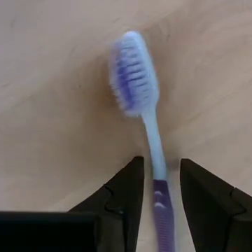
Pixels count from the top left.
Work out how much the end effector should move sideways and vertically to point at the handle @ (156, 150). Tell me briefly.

0.3 cm left and 1.2 cm up, roughly.

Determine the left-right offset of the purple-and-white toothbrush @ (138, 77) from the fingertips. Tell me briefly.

Roughly 1.1 cm left for the purple-and-white toothbrush @ (138, 77).

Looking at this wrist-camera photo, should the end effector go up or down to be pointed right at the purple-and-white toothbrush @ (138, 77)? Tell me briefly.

It's up.

